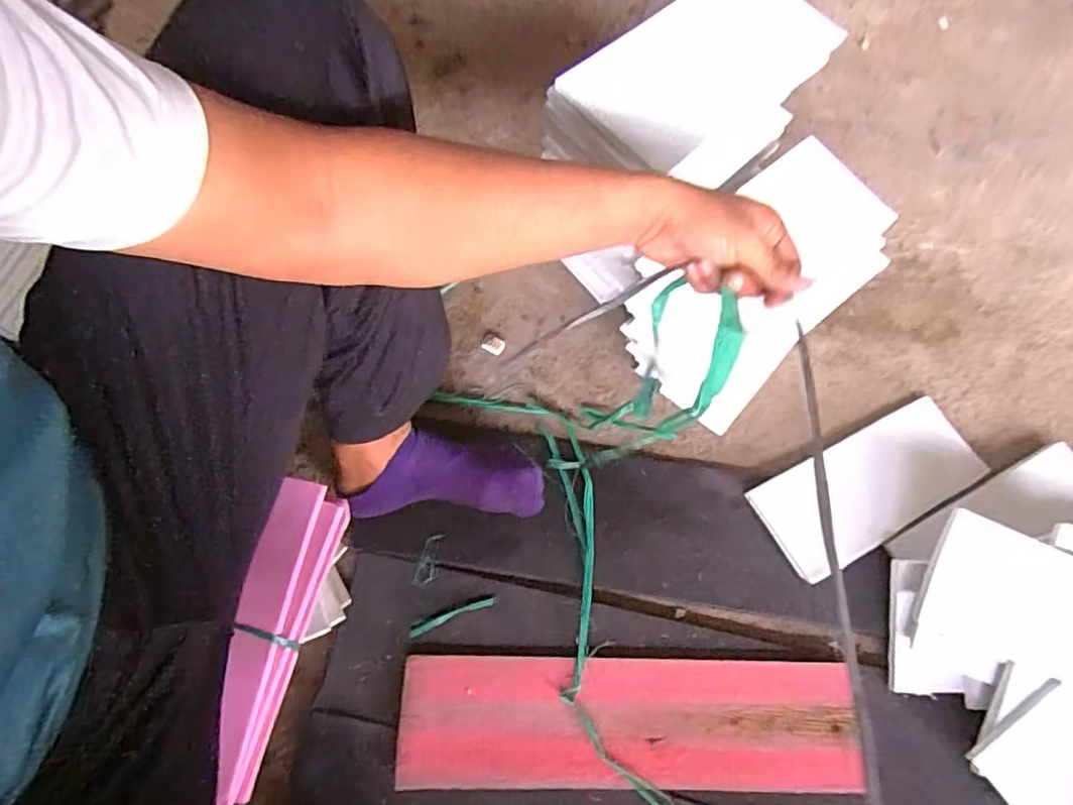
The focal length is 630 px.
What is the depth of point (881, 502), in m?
0.772
